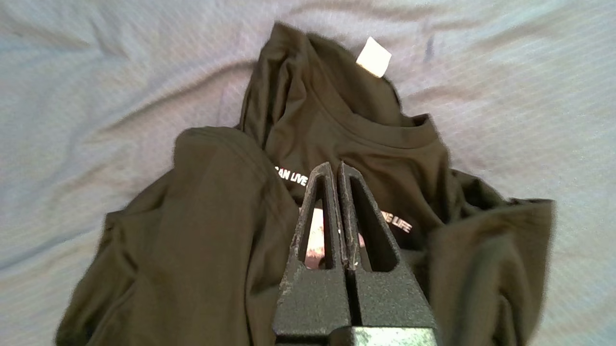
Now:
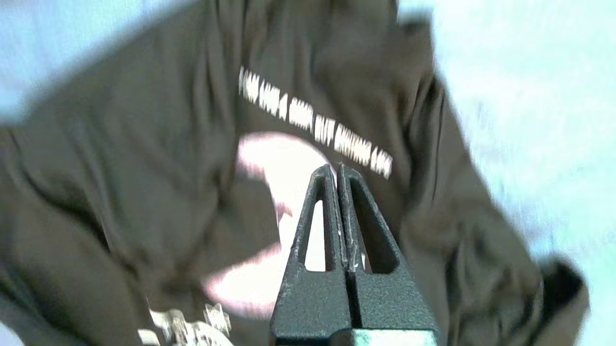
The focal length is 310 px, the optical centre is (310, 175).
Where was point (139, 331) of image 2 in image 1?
out of view
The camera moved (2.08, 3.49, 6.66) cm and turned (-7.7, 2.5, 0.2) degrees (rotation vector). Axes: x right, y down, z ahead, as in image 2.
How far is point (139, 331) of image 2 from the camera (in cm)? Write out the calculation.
Match in image 1: out of view, so can't triangulate
Estimated depth: about 22.2 cm
